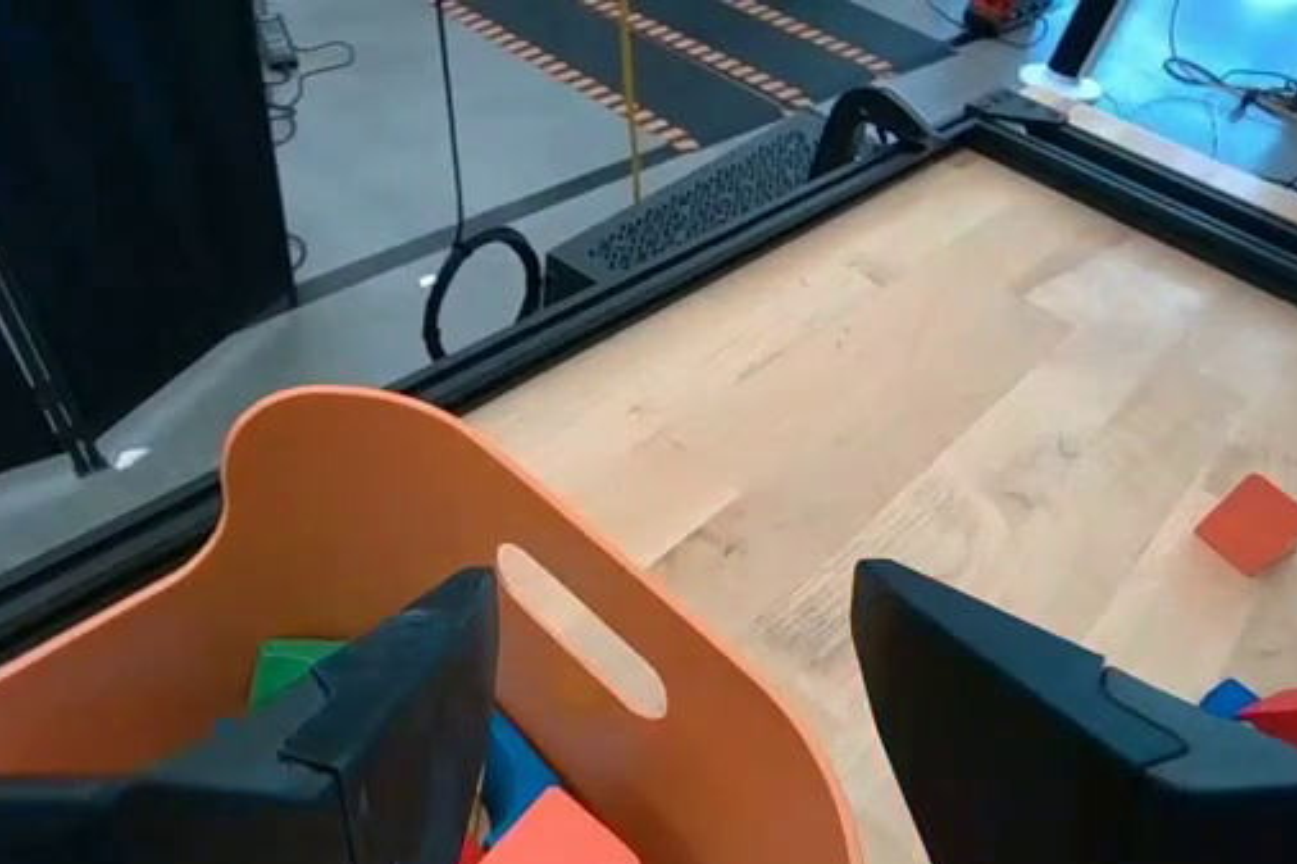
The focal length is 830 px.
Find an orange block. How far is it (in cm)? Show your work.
Pixel: (1259, 524)
Edge pixels: (1225, 558), (1289, 494)
Size in the image = √((1289 − 1225)² + (558 − 494)²) = 91 px
Real size ≈ 3.8 cm
Depth = focal length × real size ÷ size in the image = 830 × 3.8 ÷ 91 = 34.7 cm
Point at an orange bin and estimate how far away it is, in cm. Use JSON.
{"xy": [375, 498], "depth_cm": 23.2}
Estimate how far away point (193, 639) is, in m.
0.235
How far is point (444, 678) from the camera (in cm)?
8.4
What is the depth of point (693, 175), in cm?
109.7
